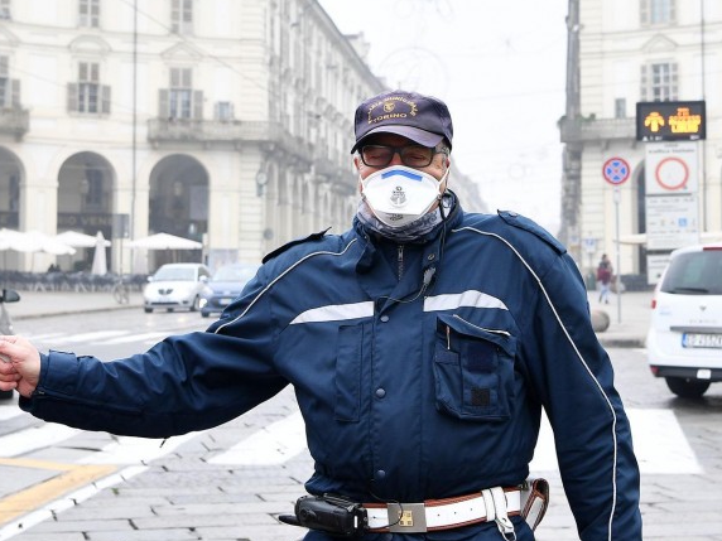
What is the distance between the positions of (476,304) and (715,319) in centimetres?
1105

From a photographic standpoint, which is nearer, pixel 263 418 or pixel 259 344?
pixel 259 344

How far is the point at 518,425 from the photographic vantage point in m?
2.85

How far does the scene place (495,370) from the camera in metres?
2.76

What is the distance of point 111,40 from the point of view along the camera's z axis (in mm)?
58659

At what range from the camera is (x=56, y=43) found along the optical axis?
189ft

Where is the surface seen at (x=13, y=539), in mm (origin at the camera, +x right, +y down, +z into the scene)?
(-1763, 1363, 7376)

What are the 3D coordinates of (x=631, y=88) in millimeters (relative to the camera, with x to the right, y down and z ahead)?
(11216, -7535, 60681)

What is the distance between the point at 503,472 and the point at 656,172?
859 inches

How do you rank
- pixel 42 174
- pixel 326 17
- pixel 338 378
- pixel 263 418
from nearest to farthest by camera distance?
pixel 338 378 < pixel 263 418 < pixel 42 174 < pixel 326 17

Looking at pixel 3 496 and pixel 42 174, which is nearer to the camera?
pixel 3 496

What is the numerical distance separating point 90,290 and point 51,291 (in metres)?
1.48

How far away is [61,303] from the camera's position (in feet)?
146

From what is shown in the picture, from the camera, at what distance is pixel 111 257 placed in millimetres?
59081

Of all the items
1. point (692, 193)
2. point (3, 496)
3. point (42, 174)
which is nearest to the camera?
point (3, 496)

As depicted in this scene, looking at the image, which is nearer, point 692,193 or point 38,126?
point 692,193

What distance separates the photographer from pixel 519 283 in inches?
112

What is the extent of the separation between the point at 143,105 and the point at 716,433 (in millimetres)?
49228

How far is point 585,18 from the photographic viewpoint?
61.6 metres

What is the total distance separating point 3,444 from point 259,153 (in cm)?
5002

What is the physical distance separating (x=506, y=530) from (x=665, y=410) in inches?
441

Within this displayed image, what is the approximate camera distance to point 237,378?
3076mm

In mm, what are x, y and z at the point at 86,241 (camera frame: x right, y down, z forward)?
(-10040, -1061, 53170)
